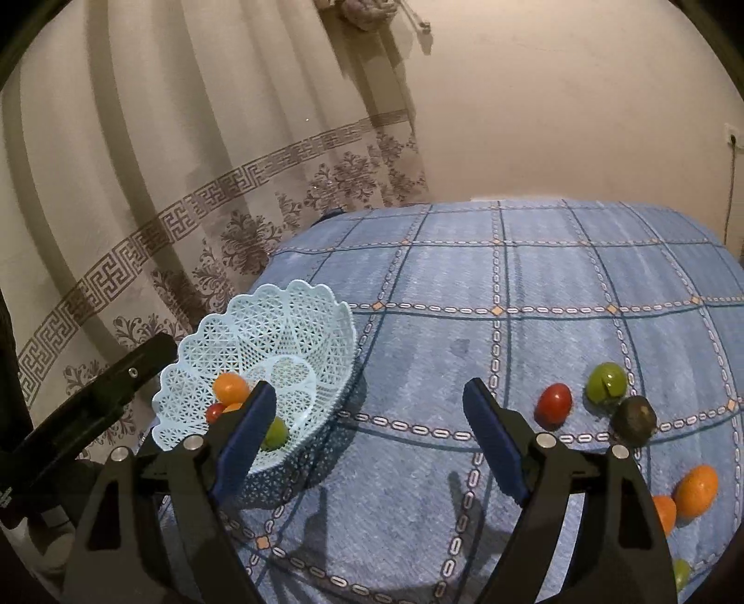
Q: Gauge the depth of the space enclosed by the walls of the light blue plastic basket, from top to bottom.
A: 5 centimetres
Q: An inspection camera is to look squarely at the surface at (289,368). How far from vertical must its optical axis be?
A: 2 deg
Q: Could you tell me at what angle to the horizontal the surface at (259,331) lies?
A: 43 deg
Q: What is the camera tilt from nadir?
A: 52 deg
